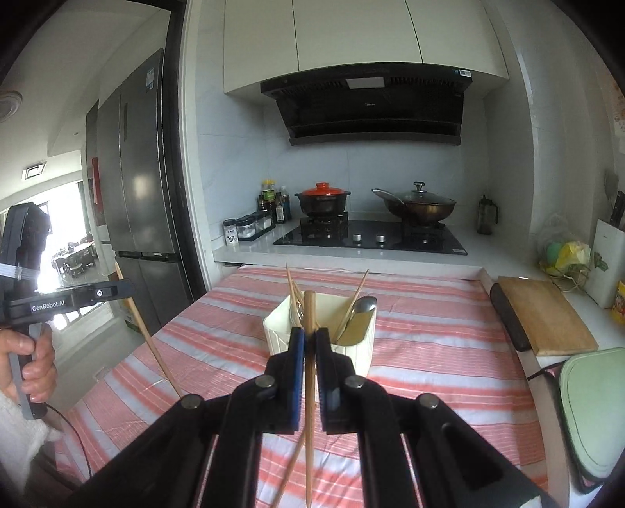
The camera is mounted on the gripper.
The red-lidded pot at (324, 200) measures 7.9 inches across.
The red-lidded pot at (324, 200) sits 38.0 inches from the camera.
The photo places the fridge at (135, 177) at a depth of 35.5 inches.
